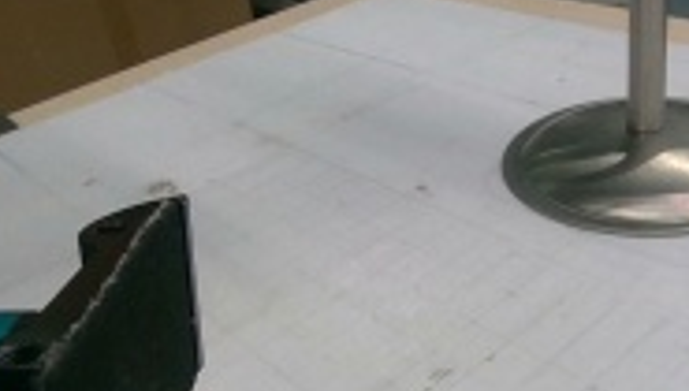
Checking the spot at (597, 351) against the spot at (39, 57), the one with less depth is the spot at (597, 351).
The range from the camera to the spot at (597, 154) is 417 mm.
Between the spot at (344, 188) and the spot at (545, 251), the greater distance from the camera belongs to the spot at (344, 188).
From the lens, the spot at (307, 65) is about 624 mm away.
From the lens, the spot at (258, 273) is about 387 mm away.
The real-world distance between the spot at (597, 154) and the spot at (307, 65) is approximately 273 mm.
